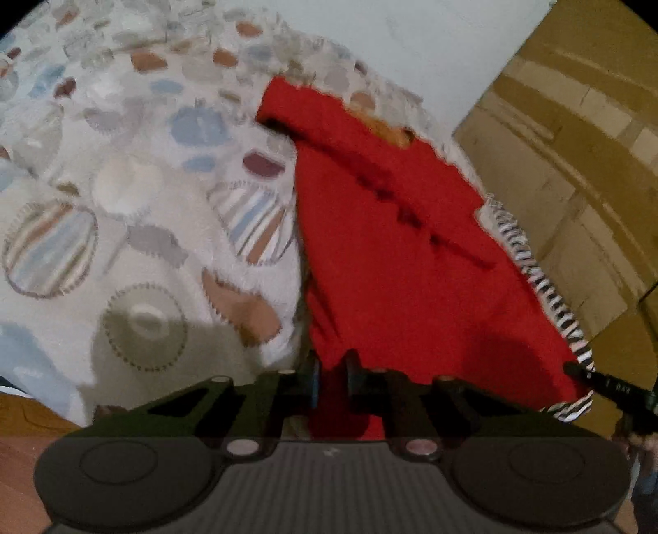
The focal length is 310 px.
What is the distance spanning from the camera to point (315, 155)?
32.7 centimetres

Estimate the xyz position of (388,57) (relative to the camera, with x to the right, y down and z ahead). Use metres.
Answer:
(0.278, -1.144, 1.198)

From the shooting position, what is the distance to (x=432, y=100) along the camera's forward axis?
137.5 centimetres

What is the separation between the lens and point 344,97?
540 millimetres

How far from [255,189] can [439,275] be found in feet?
0.660

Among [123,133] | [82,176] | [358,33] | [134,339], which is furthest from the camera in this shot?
[358,33]

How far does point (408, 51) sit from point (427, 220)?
55.67 inches

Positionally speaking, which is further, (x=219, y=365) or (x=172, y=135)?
(x=172, y=135)

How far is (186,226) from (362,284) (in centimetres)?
13.7

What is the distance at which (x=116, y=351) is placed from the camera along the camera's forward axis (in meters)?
0.133

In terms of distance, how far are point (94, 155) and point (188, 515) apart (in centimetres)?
27.0

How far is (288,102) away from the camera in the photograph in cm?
39.1

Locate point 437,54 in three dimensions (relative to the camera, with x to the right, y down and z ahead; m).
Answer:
(0.542, -1.196, 1.174)

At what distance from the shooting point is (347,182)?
0.318 m

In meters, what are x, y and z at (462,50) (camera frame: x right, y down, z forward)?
(0.685, -1.243, 1.140)

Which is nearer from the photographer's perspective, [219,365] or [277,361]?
[219,365]

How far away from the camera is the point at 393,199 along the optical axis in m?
0.335

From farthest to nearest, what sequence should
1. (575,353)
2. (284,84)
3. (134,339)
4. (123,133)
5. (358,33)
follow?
1. (358,33)
2. (575,353)
3. (284,84)
4. (123,133)
5. (134,339)

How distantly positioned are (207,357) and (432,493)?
0.143 metres

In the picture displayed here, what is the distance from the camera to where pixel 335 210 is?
0.273m

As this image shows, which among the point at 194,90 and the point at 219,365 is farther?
the point at 194,90

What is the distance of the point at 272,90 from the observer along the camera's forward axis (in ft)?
1.283

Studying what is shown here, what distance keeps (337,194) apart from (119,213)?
0.201m
